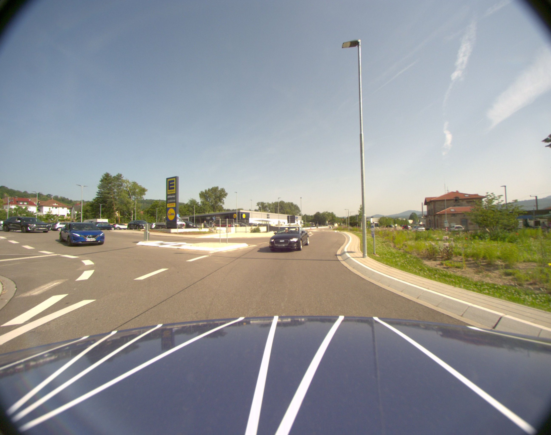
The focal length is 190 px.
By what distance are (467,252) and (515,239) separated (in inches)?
260

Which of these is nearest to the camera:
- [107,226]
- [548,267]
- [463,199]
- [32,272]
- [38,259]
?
[548,267]

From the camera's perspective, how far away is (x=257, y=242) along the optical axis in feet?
59.4

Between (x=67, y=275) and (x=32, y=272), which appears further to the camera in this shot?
(x=32, y=272)

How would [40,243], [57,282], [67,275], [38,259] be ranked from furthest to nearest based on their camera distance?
[40,243], [38,259], [67,275], [57,282]

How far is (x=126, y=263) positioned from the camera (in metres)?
8.90

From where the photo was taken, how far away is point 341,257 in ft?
27.4

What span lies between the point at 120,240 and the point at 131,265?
13.2 meters

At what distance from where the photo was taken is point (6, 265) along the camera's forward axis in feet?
27.6

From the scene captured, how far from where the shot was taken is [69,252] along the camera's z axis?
12231 millimetres

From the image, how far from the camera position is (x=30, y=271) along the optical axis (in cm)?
748

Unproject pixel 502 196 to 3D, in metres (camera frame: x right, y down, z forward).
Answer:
(13.01, -1.35, 11.13)

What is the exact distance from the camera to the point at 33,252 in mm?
11690

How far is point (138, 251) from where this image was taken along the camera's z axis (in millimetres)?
12832

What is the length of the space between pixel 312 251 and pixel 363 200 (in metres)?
4.63

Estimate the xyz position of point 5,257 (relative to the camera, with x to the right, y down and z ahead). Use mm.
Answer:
(-14165, 1973, 10103)

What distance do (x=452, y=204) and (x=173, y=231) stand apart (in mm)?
67578

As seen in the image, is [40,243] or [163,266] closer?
[163,266]

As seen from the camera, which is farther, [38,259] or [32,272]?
[38,259]

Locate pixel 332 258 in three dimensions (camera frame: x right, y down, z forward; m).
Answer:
(2.43, 1.68, 8.44)

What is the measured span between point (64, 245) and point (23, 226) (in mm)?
10796

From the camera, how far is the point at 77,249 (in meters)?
13.2

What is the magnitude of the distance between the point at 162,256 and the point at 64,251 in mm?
7391
